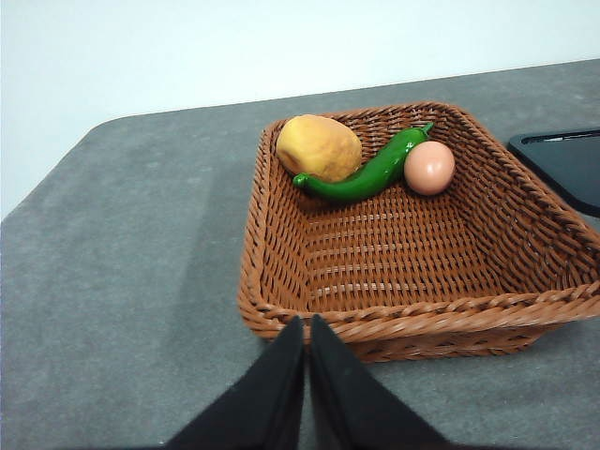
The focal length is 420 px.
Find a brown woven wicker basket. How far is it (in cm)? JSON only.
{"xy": [473, 269], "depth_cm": 29.8}
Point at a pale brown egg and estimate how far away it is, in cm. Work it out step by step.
Location: (429, 161)
Opposite edges: (404, 168), (454, 168)
Span in pixels = 454 − 404 = 50 px
True span ≈ 4.1 cm
Distance = focal length × true span ÷ span in pixels = 420 × 4.1 ÷ 50 = 34.4 cm
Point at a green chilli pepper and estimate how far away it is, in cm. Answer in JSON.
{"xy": [382, 171], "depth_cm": 38.3}
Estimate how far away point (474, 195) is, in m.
0.34
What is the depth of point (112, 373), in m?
0.26
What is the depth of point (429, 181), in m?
0.36
